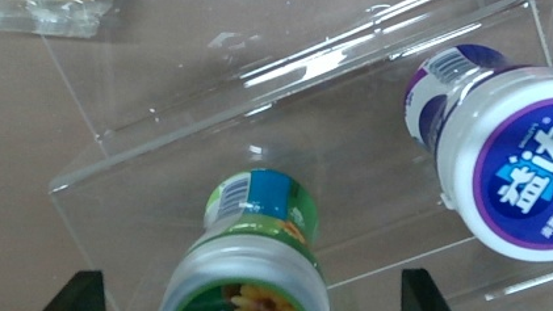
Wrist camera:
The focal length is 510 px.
Scanning sideways across the image, starting from which edge, right or left, would the blue lid turn up later? Left
Which way should I slide the crop box to centre the blue lid, right or left? Right
